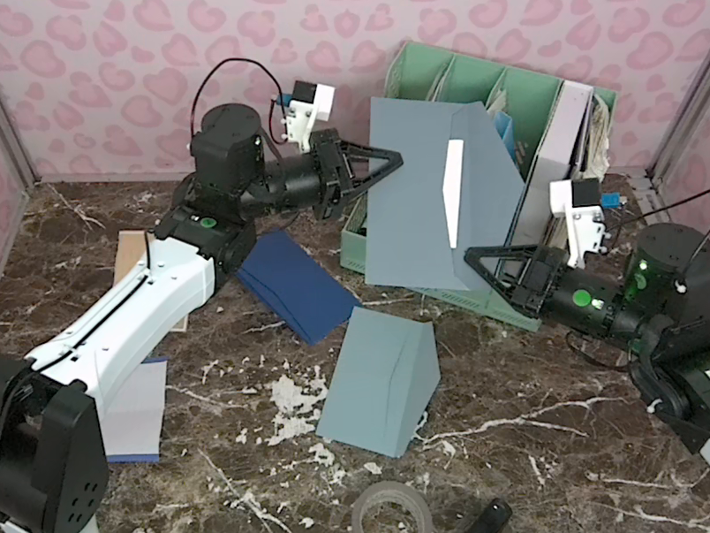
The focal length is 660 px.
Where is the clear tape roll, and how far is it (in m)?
(398, 491), 0.827 m
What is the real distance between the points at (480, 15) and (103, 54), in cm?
60.8
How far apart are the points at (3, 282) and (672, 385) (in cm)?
98.0
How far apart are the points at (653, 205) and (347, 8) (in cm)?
67.4
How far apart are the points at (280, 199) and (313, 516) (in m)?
0.433
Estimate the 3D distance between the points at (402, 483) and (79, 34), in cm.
82.7
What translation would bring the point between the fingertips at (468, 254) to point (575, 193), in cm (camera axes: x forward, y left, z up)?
-4.7, -9.4, 6.1
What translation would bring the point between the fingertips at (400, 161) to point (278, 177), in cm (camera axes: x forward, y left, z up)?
-5.0, 13.2, -2.2
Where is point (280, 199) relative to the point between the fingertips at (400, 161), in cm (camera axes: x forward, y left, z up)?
-4.6, 13.0, -4.4
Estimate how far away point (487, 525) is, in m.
0.834
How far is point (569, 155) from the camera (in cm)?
89.3
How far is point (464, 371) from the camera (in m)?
0.981
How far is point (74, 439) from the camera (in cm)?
45.4
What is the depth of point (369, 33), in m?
1.057
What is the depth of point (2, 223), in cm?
120.2
